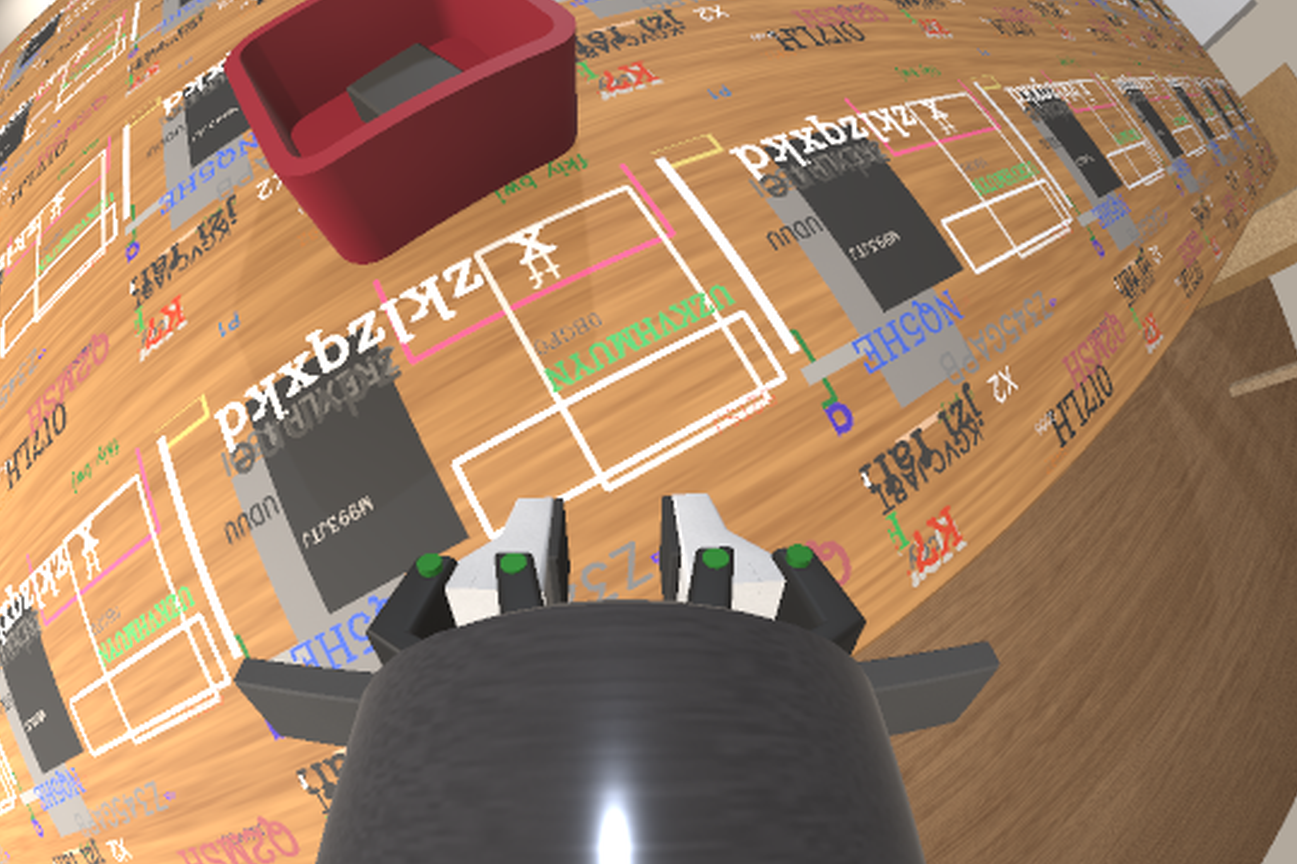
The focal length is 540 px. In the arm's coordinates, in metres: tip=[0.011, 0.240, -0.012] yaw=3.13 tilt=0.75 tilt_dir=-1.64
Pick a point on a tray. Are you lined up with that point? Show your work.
Tray: pixel (429, 133)
Going straight down, the gripper lands at: (607, 534)
Offset right in the picture: about -0.044 m
Offset up in the picture: about 0.101 m
Picture right, in the arm's axes = (cos(yaw), sin(yaw)) = (cos(3.13), sin(3.13)) = (-1.000, 0.012)
Picture up, in the arm's axes = (-sin(yaw), cos(yaw)) = (-0.012, -1.000)
Move = offset right * picture right + offset up * picture up = -0.044 * (-1.000, 0.012) + 0.101 * (-0.012, -1.000) = (0.043, -0.102) m
Goal = tip + move = (0.011, 0.240) + (0.043, -0.102) = (0.054, 0.138) m
Distance to move = sqrt(0.043^2 + (-0.102)^2) = 0.111 m
Lined up (within 0.02 m)? 0.111 >= 0.02, so no
